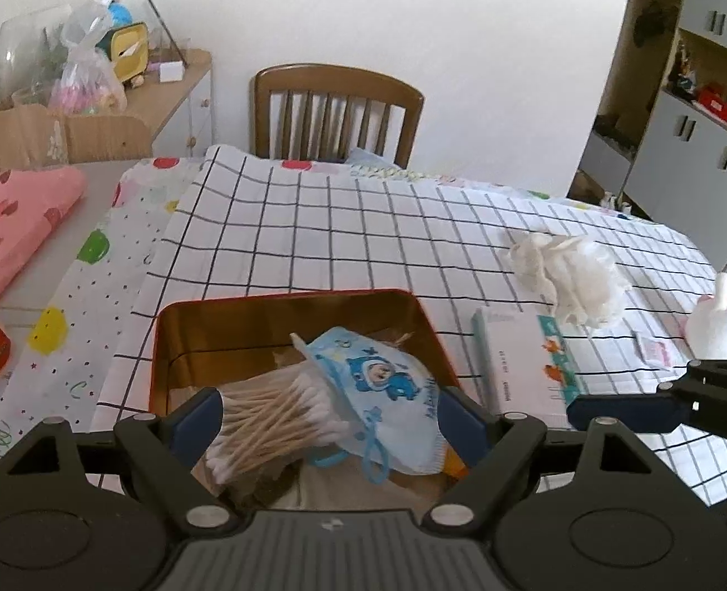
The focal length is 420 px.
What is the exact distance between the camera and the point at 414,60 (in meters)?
1.063

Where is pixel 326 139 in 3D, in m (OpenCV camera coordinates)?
(-0.101, -0.442, 1.126)

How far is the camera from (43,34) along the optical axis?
16.58 inches

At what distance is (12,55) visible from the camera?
383mm

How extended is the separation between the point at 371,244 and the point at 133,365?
0.270 m

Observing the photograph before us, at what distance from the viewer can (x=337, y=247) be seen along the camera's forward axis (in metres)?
0.432

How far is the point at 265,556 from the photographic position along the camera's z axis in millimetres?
49

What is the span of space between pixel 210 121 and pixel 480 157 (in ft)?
2.830

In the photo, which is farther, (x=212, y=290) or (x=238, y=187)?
(x=238, y=187)

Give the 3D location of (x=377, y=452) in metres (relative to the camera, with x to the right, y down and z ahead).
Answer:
(0.008, 0.082, 0.207)

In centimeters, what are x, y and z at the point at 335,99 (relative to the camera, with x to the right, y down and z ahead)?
(-7.0, -54.3, 106.8)

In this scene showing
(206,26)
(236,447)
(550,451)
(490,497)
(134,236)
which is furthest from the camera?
(206,26)

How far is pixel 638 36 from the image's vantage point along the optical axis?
214.1 centimetres

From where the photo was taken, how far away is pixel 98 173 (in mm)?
478

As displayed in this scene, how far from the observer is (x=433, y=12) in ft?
3.161

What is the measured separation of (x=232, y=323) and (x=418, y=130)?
1.111 m

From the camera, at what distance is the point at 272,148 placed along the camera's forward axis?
1154 mm

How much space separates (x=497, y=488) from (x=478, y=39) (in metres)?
1.285

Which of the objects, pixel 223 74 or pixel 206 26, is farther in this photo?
pixel 223 74

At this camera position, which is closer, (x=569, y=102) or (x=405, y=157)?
(x=405, y=157)

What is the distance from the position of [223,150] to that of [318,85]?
24.69 inches

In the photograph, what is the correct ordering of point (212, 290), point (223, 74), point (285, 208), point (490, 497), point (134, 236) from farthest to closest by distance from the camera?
1. point (223, 74)
2. point (285, 208)
3. point (134, 236)
4. point (212, 290)
5. point (490, 497)

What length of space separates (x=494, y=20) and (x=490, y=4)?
0.173 feet
